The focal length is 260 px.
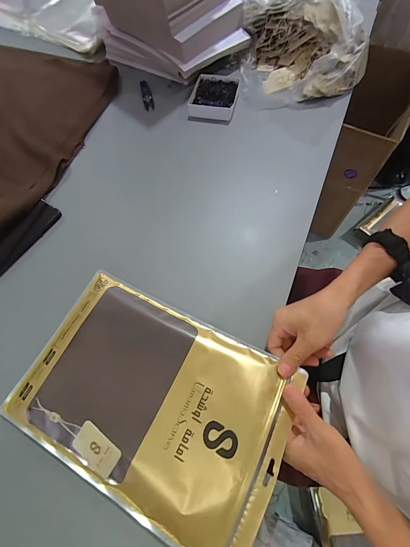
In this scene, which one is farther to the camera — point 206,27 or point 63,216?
point 206,27

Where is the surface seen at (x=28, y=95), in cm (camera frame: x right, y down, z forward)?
(-41.2, -41.5, 59.8)

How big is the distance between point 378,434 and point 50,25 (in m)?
1.239

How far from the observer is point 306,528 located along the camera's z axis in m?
0.796

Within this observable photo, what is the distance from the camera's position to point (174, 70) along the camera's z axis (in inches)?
23.39

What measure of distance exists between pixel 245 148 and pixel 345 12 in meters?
0.322

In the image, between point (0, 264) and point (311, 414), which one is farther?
point (0, 264)

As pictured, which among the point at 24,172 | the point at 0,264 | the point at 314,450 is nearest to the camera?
the point at 314,450

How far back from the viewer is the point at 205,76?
0.588m

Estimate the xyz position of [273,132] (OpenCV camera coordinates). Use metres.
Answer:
(0.149, -0.305, 0.555)

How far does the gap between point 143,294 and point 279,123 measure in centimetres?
47.0

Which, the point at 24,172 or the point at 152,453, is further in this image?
the point at 24,172

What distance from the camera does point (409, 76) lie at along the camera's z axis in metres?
0.965

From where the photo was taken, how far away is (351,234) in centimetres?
116.0

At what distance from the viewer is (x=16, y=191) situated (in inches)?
20.12

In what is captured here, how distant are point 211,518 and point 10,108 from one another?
0.854 meters

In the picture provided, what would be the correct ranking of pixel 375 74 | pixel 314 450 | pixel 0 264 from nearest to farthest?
pixel 314 450 → pixel 0 264 → pixel 375 74

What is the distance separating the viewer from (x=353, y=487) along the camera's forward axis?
26.8 cm

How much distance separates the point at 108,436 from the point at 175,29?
72.8cm

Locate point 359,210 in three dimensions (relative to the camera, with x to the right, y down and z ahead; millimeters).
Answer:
(759, -307, 1257)

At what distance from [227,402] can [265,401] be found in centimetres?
5.0

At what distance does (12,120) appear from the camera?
578 mm

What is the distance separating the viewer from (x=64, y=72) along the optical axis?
618mm
